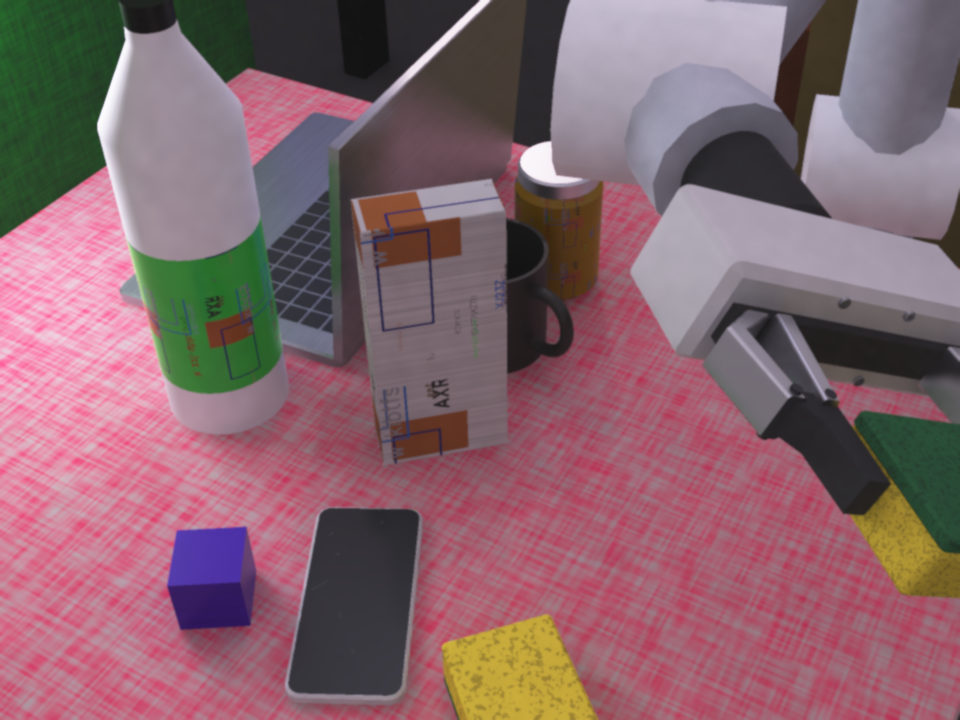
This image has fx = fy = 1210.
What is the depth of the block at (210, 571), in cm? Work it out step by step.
Physical size ≈ 5.9 cm
Endpoints: (208, 529), (214, 627)
Apparent size = √((214 − 208)² + (627 − 529)²) = 98 px
Distance = focal length × physical size ÷ apparent size = 1210 × 5.9 ÷ 98 = 72.8 cm
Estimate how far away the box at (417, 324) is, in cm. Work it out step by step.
Physical size ≈ 9.1 cm
Endpoints: (365, 330), (506, 314)
Apparent size = √((506 − 365)² + (330 − 314)²) = 142 px
Distance = focal length × physical size ÷ apparent size = 1210 × 9.1 ÷ 142 = 77.5 cm
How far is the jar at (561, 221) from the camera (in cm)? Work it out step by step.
Physical size ≈ 6.4 cm
Endpoints: (518, 221), (601, 221)
Apparent size = 601 − 518 = 83 px
Distance = focal length × physical size ÷ apparent size = 1210 × 6.4 ÷ 83 = 93.3 cm
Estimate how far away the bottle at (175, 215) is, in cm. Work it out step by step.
Physical size ≈ 8.5 cm
Endpoints: (123, 225), (257, 202)
Apparent size = √((257 − 123)² + (225 − 202)²) = 136 px
Distance = focal length × physical size ÷ apparent size = 1210 × 8.5 ÷ 136 = 75.6 cm
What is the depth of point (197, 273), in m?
0.771
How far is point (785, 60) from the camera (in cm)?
275.7
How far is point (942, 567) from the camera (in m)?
0.371
